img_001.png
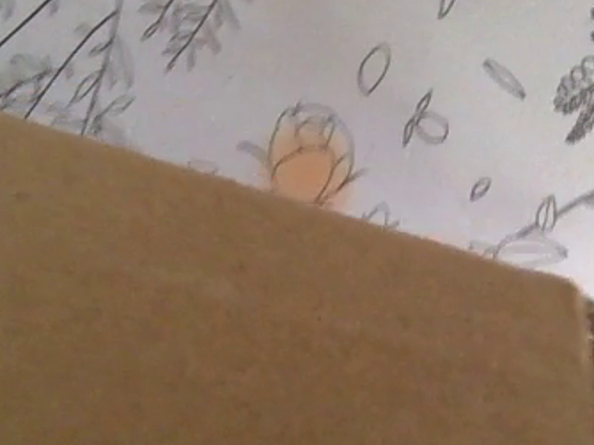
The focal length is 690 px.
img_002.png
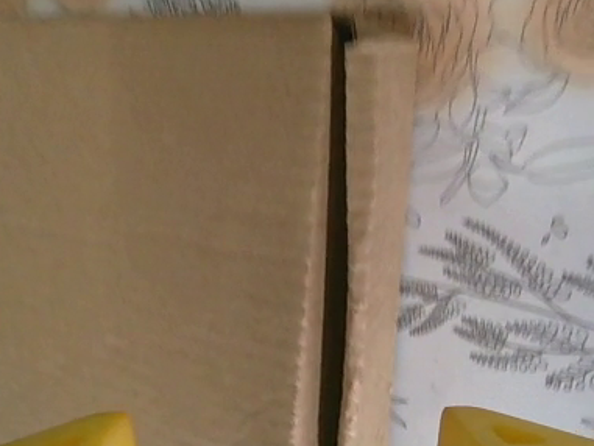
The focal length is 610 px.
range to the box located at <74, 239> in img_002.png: 14.5 centimeters.
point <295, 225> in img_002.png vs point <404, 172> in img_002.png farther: Point <404, 172> in img_002.png.
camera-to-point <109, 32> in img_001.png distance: 13.2 centimeters.
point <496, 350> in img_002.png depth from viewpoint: 15.4 centimeters.
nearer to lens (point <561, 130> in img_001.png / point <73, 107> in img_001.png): Point <561, 130> in img_001.png.
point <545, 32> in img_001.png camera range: 10.6 centimeters.
